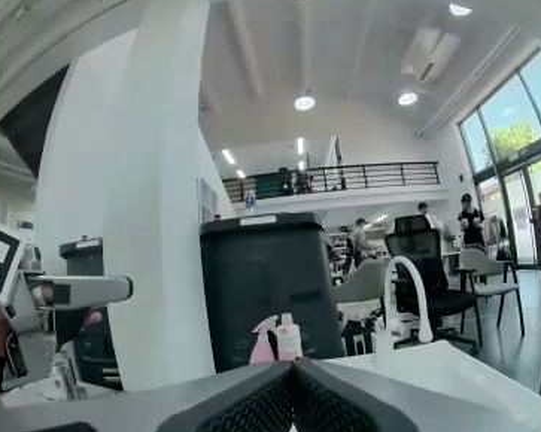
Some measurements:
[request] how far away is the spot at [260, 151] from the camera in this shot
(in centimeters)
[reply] 673.3 cm.
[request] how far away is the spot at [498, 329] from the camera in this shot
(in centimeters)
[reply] 125.6 cm.
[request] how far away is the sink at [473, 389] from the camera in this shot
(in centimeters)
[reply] 31.8 cm.
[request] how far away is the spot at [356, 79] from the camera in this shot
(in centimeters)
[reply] 543.2 cm.
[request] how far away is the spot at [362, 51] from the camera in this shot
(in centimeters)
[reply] 458.6 cm.
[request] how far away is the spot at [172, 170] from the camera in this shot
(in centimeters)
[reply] 67.1 cm.
